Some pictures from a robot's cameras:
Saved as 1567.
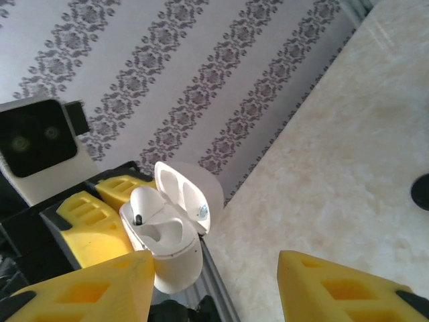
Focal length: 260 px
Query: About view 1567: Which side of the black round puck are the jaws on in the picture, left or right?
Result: Left
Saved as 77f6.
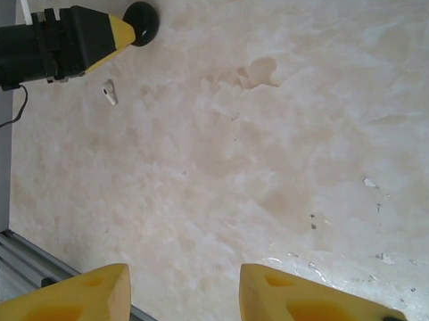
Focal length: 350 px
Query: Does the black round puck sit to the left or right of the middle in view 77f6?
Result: Left
